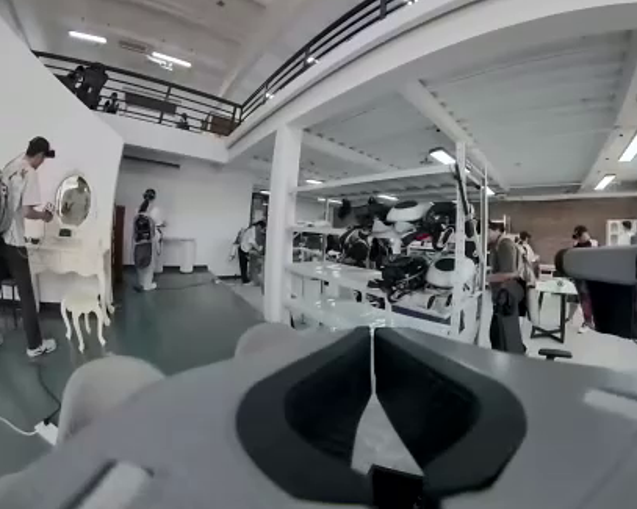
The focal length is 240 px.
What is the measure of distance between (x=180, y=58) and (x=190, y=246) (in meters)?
5.718

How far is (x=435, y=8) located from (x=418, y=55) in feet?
1.226

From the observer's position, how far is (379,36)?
1351 millimetres

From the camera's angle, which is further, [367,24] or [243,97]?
[243,97]

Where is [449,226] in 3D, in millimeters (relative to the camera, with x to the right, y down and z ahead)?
(796, -156, 1286)

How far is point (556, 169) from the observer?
3171 mm

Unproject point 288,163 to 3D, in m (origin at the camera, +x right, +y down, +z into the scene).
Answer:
(-0.399, -1.115, 2.841)

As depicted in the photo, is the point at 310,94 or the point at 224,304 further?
the point at 224,304

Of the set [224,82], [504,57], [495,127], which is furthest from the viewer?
[224,82]

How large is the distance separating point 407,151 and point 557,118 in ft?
8.366

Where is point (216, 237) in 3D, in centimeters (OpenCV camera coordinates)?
(-259.0, -38.5, 601.8)

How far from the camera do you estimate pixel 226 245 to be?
6.209 meters

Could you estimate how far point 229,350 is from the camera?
2388 millimetres

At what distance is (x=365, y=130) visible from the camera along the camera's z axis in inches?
128.61

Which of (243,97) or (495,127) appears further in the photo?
(243,97)

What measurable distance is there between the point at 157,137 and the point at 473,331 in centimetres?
566.1

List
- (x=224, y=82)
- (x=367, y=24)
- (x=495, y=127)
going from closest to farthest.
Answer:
(x=367, y=24)
(x=495, y=127)
(x=224, y=82)

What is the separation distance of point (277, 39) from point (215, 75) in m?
4.112

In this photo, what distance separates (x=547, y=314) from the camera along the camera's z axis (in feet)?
10.786

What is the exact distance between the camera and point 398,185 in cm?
202.5

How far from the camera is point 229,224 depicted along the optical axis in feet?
20.256

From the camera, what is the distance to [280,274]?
2937 millimetres

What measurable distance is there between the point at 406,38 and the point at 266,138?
2486mm
